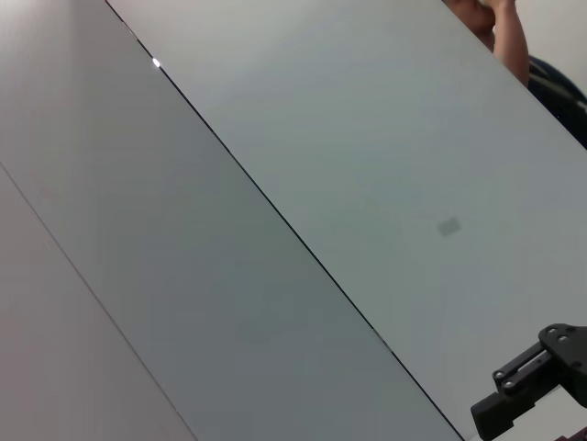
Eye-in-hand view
Give me the range from the camera to pixel 369,59. [m] -> 0.850 metres
Give me the range from the camera to pixel 294,137. [m] -> 0.904 metres
Give me the range from the camera to pixel 86,413. [m] -> 0.505 metres
Give me the range from the camera to pixel 187,149. [m] -> 0.860 metres
Give me the range from the camera to pixel 223,274. [m] -> 0.739 metres
Give me the range from the camera to pixel 511,132. [m] -> 0.782 metres
